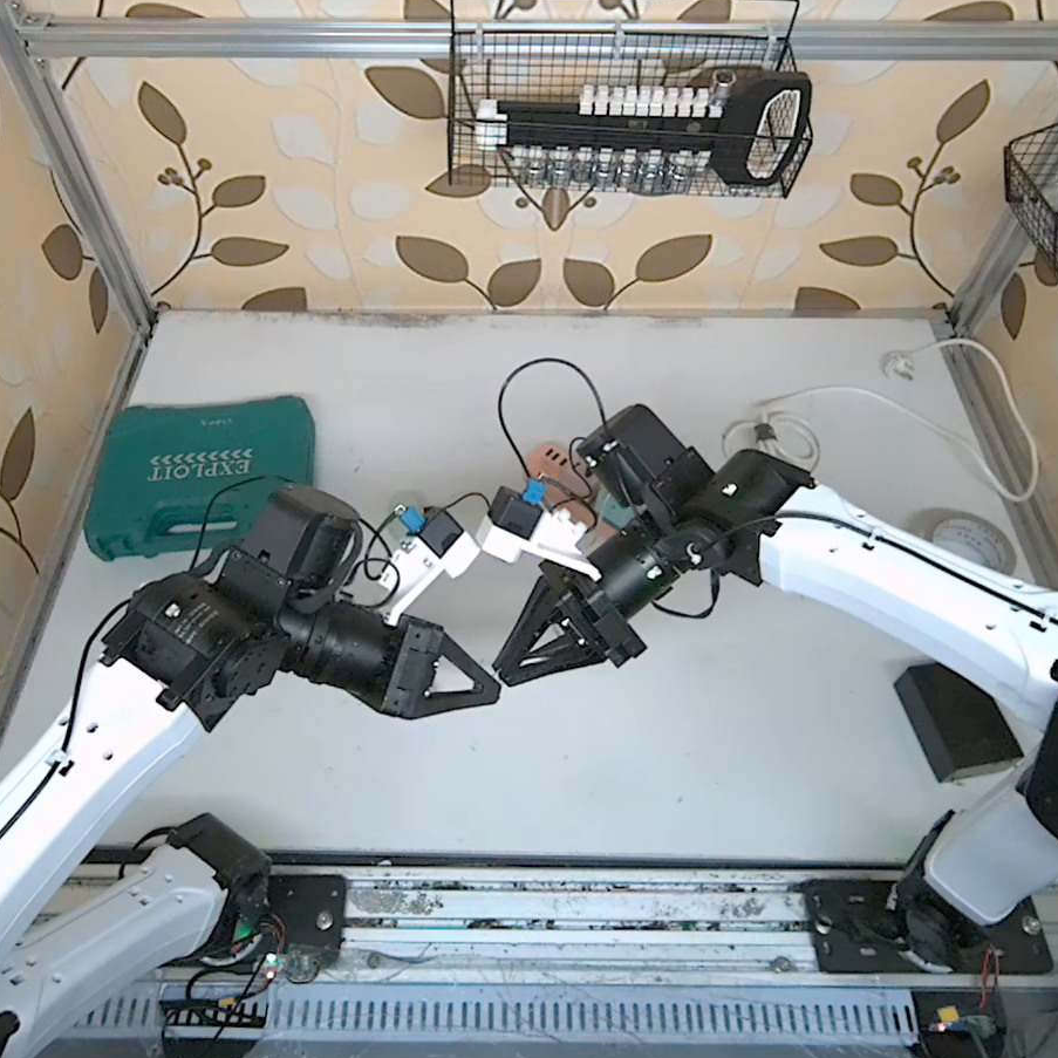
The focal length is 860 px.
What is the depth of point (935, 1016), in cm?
71.8
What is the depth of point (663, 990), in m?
0.723
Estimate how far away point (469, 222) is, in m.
1.138
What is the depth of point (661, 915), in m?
0.759
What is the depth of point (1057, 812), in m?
0.471
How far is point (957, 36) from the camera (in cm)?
92.6
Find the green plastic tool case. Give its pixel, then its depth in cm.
(161, 482), 99.5 cm
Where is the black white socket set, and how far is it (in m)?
(746, 127), 0.855 m
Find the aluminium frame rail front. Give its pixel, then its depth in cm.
(400, 955), 73.7 cm
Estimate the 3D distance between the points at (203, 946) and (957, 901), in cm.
55.3
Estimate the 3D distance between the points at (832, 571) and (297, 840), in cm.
58.2
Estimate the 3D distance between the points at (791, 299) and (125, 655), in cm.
102.9
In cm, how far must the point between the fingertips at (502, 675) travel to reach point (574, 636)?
6.5
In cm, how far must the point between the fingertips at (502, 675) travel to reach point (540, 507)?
13.6
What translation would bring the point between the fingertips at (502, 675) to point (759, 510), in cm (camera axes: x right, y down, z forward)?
16.9, -13.8, -9.4
